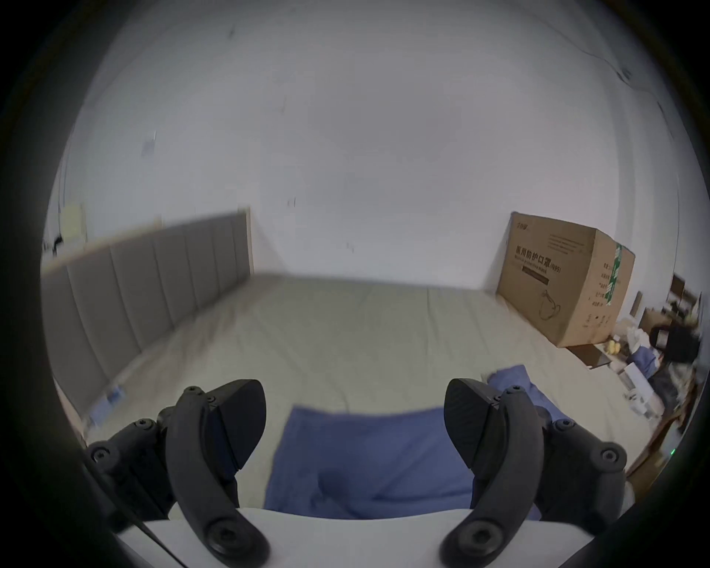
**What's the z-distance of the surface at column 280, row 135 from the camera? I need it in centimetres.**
89.3 cm

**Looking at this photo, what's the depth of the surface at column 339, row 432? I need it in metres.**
0.340 m

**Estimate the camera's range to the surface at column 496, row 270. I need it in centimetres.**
109.0 cm

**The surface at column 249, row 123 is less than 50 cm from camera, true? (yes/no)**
No

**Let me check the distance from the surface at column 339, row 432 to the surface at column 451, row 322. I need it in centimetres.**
59.5 cm

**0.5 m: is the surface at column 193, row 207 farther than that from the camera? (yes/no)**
Yes

